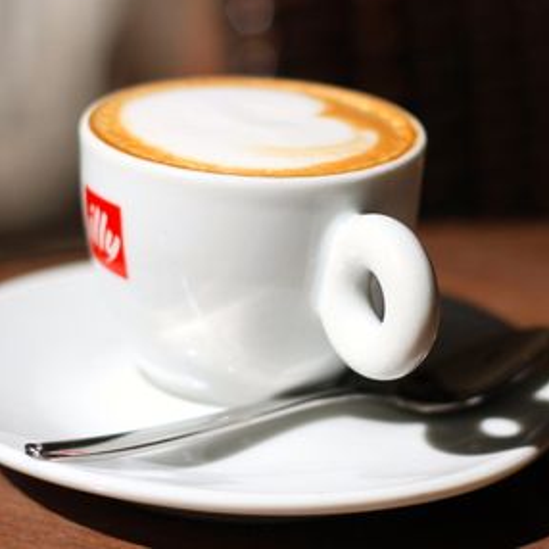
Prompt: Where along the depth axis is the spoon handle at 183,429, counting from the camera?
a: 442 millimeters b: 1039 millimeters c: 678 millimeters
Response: a

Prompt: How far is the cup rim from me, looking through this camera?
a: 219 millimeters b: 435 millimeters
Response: b

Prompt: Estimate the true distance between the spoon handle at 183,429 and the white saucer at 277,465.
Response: 23 millimeters

